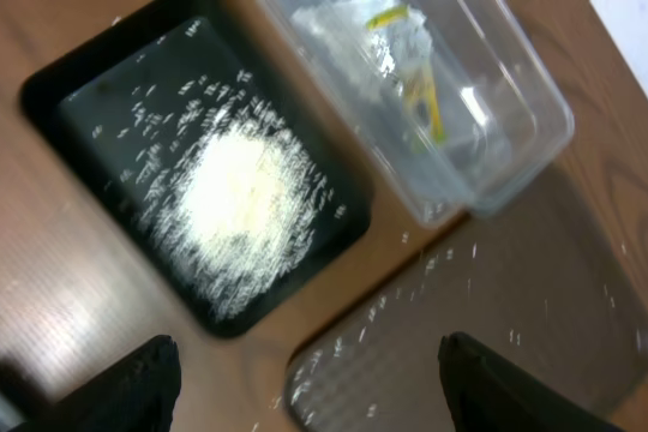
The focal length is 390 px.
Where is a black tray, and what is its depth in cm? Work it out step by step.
Position in the image: (168, 84)
Edges: (101, 34), (306, 278)
Size in the image = √((306 - 101)² + (278 - 34)²) = 319 px
Physical size ≈ 29.5 cm
Depth = focal length × physical size / size in the image = 390 × 29.5 / 319 = 36.1 cm
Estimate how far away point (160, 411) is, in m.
0.085
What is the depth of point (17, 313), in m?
0.338
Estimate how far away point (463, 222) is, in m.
0.430
